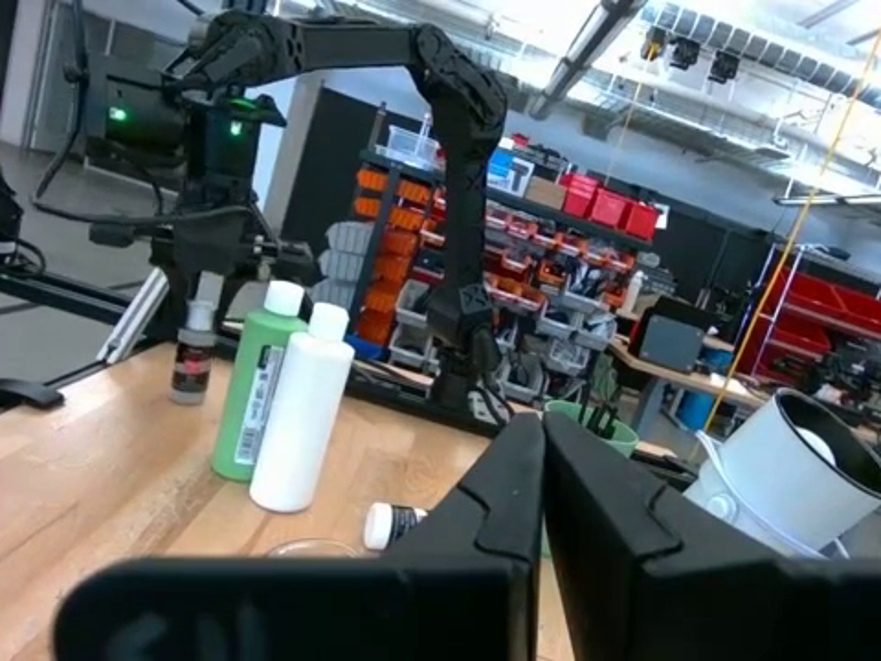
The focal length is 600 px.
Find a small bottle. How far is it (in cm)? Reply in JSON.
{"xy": [270, 322], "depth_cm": 45.8}
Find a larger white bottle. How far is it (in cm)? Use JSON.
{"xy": [316, 366], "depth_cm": 43.6}
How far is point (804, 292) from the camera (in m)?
3.866
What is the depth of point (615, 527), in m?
0.064
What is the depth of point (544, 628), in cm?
42.8
